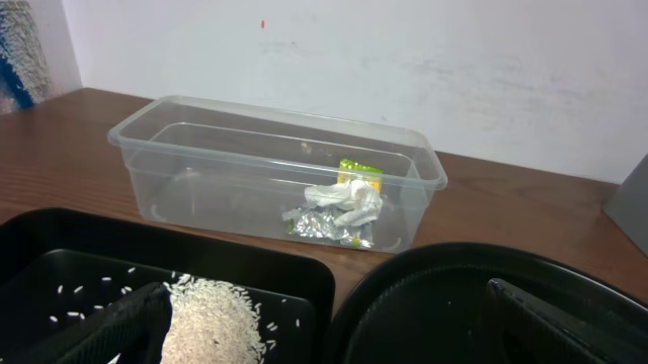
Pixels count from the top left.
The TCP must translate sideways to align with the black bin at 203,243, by 10 cm left.
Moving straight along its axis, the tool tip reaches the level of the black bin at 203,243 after 16 cm.
